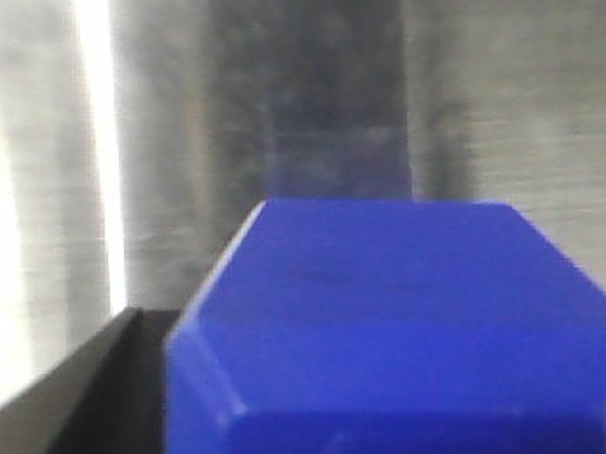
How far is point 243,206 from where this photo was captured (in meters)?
0.20

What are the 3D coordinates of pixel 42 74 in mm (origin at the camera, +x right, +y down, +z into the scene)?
(-55, -33, 189)

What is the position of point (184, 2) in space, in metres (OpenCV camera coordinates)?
(-0.025, -0.048, 0.188)

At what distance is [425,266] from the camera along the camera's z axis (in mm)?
97

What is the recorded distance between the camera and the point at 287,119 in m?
0.19

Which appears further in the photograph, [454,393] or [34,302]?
[34,302]

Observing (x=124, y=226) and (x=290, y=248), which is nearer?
(x=290, y=248)

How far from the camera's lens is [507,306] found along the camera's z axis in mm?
84

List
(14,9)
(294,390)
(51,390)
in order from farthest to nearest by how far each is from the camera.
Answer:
(14,9)
(51,390)
(294,390)

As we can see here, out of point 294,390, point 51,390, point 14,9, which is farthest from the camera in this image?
point 14,9

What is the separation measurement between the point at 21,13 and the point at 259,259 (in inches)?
4.45

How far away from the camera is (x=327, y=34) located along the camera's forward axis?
189 mm

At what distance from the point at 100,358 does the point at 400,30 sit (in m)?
0.12

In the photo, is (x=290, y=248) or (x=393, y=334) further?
(x=290, y=248)

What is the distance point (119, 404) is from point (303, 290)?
0.02 m

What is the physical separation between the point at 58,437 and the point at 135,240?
11.3 centimetres

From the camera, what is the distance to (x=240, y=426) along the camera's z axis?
0.07m

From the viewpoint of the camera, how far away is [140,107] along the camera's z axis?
19.0 centimetres

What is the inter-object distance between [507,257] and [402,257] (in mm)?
13

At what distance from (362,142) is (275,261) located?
9.7 centimetres

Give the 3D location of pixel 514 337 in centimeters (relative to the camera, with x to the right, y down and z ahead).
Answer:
(1.9, 1.0, 7.7)

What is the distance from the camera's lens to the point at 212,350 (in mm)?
77

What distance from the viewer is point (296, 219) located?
0.393 ft
